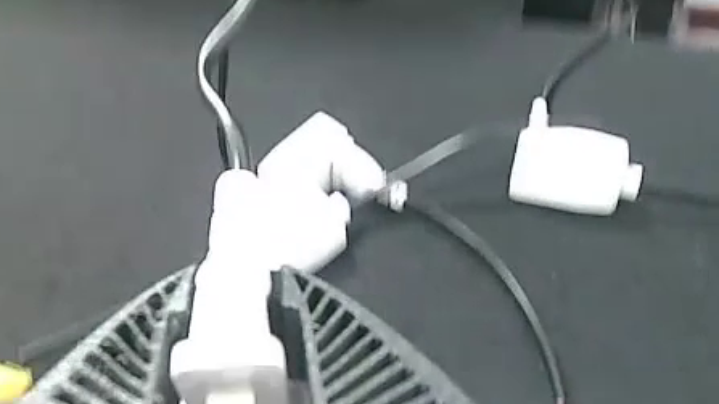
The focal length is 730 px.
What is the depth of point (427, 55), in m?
0.439
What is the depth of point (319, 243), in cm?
32.1
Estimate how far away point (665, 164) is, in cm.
35.4
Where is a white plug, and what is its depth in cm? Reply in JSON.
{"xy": [570, 168], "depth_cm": 33.2}
